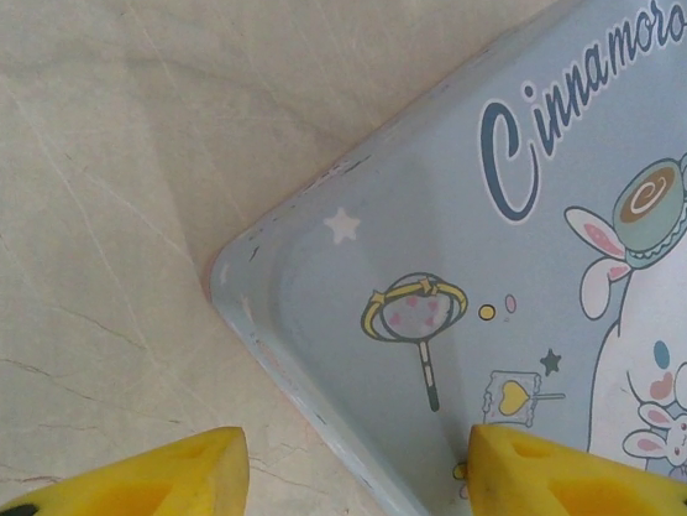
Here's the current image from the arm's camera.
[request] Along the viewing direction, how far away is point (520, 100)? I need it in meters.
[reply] It's 0.111 m away.
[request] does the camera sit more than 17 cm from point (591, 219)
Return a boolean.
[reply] false
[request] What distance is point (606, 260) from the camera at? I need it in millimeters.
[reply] Roughly 125 mm.
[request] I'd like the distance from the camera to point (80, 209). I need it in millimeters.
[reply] It's roughly 130 mm from the lens.
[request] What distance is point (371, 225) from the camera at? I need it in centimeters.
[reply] Estimated at 9.0 cm.
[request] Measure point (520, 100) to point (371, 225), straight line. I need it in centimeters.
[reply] Around 5.1 cm, point to point.
